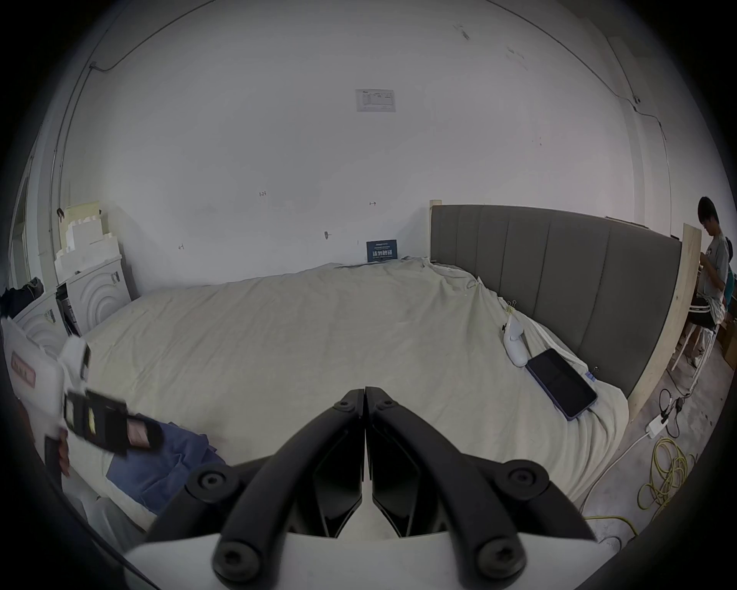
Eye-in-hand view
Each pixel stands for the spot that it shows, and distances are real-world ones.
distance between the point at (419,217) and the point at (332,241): 0.526 m
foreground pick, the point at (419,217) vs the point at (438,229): The point at (438,229)
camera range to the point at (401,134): 1.010 m
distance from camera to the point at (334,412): 0.079 m
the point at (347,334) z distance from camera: 0.527 m
